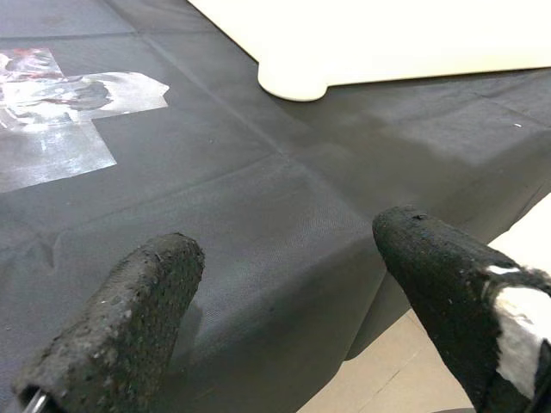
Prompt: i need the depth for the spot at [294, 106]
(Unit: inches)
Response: 9.5 in.

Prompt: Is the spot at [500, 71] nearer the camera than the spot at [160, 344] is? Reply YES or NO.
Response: NO.

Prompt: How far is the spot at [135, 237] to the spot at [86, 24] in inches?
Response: 9.3 in.

